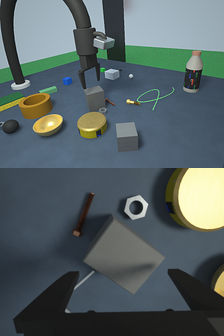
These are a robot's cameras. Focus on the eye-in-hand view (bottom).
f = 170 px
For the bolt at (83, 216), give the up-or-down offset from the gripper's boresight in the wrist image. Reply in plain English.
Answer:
Jog 36 mm up.
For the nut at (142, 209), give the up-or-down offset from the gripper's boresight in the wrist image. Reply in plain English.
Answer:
Jog 45 mm up.
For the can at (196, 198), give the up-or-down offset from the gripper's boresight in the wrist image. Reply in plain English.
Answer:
Jog 58 mm up.
